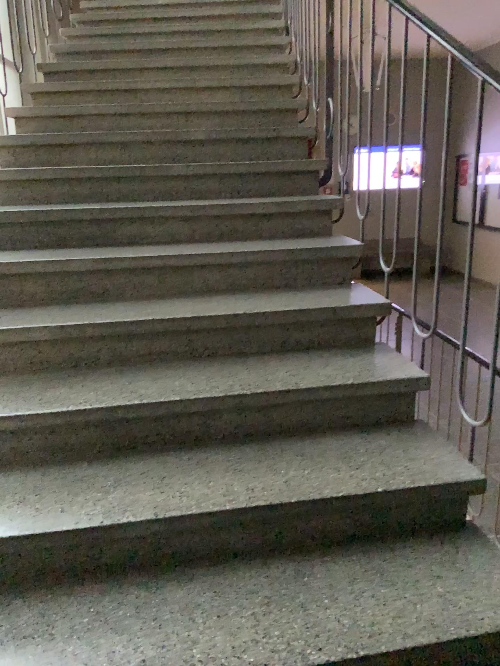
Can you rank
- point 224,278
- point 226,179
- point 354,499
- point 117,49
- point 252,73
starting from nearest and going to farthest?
1. point 354,499
2. point 224,278
3. point 226,179
4. point 252,73
5. point 117,49

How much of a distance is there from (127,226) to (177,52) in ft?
6.26

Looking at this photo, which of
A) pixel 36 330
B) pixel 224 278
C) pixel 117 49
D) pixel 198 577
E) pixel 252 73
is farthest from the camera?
pixel 117 49

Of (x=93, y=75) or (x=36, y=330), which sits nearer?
(x=36, y=330)

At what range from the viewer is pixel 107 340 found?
70.1 inches

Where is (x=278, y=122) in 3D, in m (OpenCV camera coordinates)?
(0.16, -1.07, 2.90)

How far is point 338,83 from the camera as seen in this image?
2.25m

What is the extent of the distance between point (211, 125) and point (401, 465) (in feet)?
6.89

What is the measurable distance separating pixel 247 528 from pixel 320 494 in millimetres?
195

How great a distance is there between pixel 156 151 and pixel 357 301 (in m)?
1.42

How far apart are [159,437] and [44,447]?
0.31 meters

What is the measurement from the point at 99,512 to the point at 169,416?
1.16 feet

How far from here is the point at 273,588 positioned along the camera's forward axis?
124cm

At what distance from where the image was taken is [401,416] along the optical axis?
5.45ft

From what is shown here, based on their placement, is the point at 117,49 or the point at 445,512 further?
the point at 117,49

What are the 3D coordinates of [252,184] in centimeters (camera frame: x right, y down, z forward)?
(2, -68, 264)

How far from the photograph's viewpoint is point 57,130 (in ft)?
9.47

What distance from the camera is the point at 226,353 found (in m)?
1.83

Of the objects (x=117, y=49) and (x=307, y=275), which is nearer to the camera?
(x=307, y=275)

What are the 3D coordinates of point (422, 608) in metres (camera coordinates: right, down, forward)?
(0.37, 0.60, 1.17)

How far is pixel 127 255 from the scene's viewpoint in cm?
210

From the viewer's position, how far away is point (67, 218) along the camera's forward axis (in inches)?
89.4

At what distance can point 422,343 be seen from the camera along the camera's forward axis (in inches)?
136
